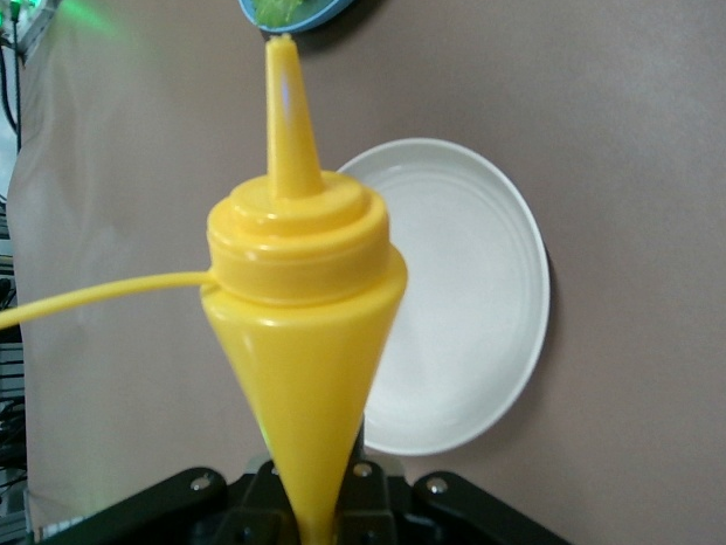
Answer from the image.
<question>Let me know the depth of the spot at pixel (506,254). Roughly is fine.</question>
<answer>approximately 264 millimetres</answer>
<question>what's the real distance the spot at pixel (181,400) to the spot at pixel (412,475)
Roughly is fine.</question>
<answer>approximately 268 millimetres</answer>
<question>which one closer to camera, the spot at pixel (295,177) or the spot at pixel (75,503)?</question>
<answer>the spot at pixel (295,177)</answer>
